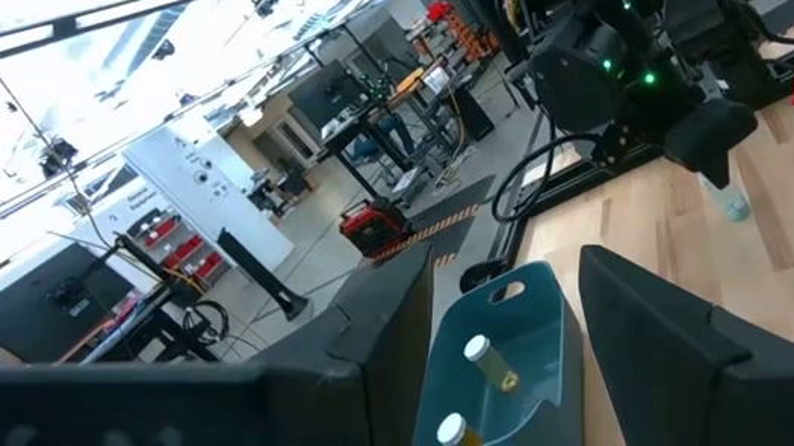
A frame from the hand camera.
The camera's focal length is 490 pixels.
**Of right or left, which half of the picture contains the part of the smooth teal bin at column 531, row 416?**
Right.

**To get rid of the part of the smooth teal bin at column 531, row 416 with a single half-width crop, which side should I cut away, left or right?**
Right.

